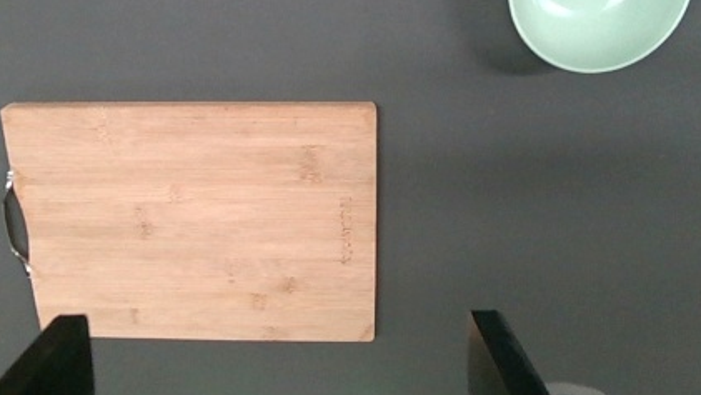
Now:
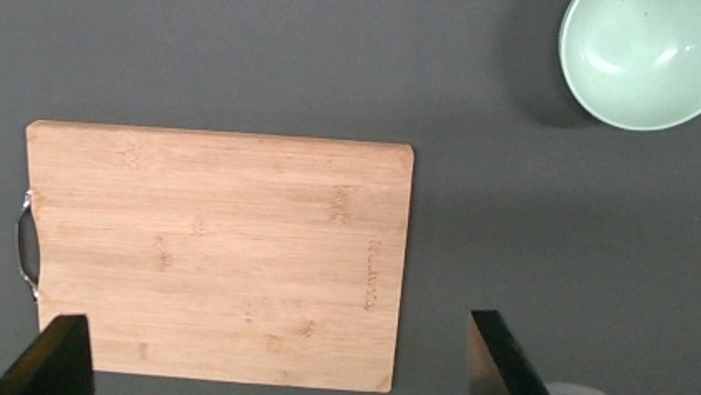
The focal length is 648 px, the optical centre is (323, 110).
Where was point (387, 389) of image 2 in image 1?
[370, 338]
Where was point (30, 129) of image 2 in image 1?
[4, 112]
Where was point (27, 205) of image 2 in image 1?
[10, 185]
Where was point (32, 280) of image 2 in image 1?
[23, 256]
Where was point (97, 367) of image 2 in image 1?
[93, 334]
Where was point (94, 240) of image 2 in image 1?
[76, 215]
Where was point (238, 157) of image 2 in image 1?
[206, 125]
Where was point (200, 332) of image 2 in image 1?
[187, 295]
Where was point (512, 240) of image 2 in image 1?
[480, 188]
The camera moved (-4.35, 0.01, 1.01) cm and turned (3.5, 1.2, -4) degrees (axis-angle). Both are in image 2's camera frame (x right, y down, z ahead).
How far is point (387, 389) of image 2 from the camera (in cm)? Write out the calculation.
In image 1: (370, 338)
Lens distortion: small
Corrected for the turn = (370, 338) rotated by (-3.5, -1.2, 4) degrees = (340, 386)
Parallax in x = 340 - 387 = -47 px
Pixels from centre = 340 - 323 = 17 px
Depth = (focal length * move right - pixels from centre * move ahead) / parallax = (648 * (-4.35) - 17 * 1.01) / (-47) = (-2818.8 - 17.17) / (-47) = -2835.97 / (-47) = 60.3 cm
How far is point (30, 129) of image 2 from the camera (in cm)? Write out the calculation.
In image 1: (4, 112)
Lens distortion: small
Corrected for the turn = (4, 112) rotated by (-3.5, -1.2, 4) degrees = (-14, 129)
Parallax in x = -14 - 30 = -44 px
Pixels from centre = -14 - 323 = -337 px
Depth = (focal length * move right - pixels from centre * move ahead) / parallax = (648 * (-4.35) - (-337) * 1.01) / (-44) = (-2818.8 - (-340.37)) / (-44) = -2478.43 / (-44) = 56.3 cm
